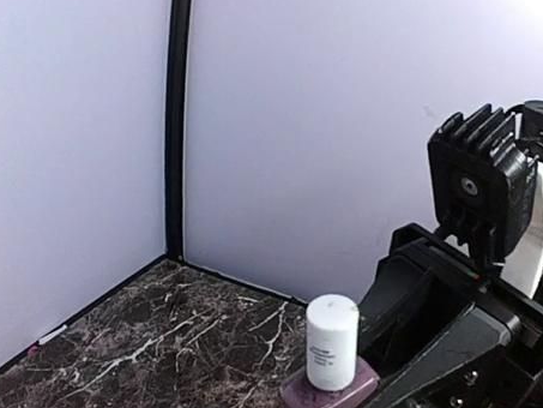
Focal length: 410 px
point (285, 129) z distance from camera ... 759 mm
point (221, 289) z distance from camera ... 802 mm
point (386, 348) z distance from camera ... 170 mm
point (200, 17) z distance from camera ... 767 mm
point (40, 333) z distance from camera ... 628 mm
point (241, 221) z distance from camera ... 872 mm
